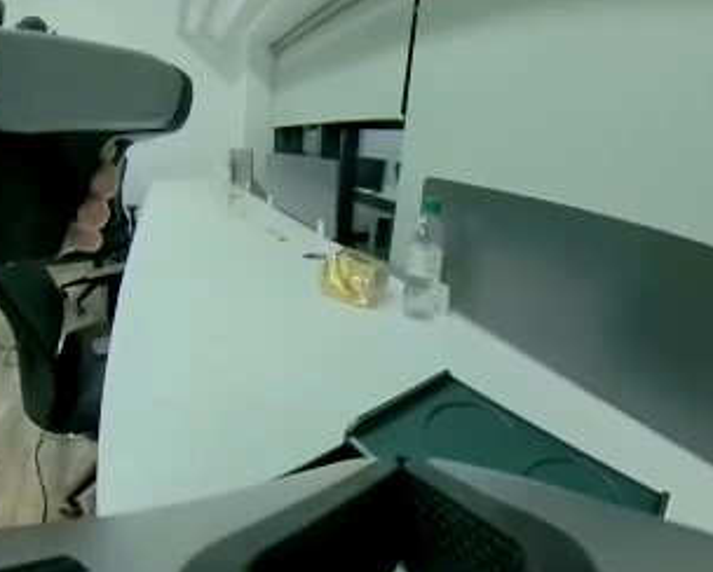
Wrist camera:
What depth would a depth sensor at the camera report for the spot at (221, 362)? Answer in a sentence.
Its depth is about 0.499 m.
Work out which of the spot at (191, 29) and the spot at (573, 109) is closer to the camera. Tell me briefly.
The spot at (573, 109), it seems.
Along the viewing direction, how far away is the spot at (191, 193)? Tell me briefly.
1.955 m or so.
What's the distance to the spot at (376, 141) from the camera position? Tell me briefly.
Close to 1.972 m.
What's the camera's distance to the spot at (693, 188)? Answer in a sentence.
I'd estimate 0.446 m.
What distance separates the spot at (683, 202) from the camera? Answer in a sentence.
It's about 0.466 m away.
